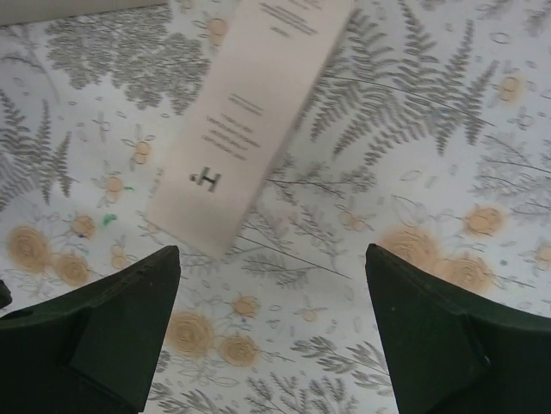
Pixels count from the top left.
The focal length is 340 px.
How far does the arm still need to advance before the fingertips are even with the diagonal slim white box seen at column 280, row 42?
13.6 cm

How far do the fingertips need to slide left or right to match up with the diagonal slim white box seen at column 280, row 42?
0.4 cm right

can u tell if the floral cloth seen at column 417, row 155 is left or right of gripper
right

